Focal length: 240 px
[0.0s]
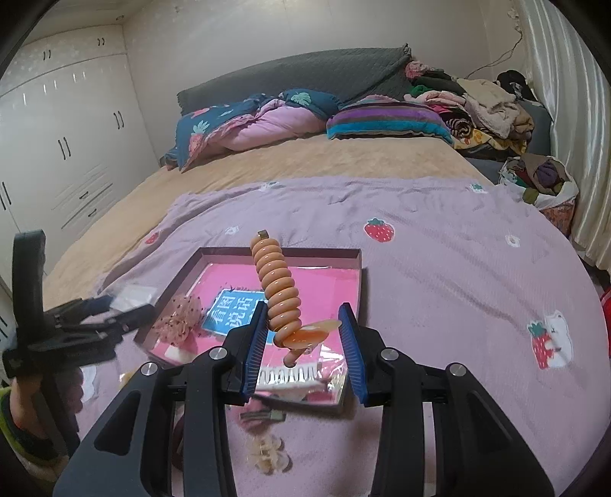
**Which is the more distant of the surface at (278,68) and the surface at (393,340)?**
the surface at (278,68)

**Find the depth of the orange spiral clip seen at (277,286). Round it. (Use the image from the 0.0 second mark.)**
5in

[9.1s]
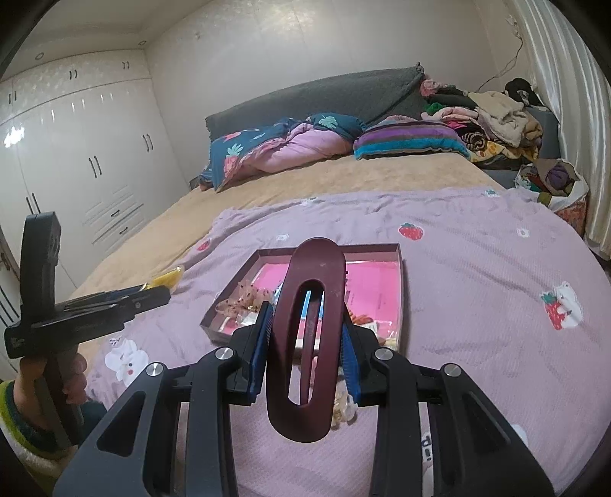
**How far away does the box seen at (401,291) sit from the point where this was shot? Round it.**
12in

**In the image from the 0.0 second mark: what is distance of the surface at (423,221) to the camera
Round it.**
16in

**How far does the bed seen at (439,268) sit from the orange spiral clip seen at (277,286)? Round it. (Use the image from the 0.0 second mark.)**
11in

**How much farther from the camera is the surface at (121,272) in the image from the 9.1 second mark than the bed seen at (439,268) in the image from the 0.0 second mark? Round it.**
17in

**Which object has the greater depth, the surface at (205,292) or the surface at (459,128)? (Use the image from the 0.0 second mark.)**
the surface at (459,128)

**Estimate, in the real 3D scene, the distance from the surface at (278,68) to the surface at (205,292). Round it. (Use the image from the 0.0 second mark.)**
78in

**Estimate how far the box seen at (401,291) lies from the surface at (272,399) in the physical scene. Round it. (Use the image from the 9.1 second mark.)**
11in

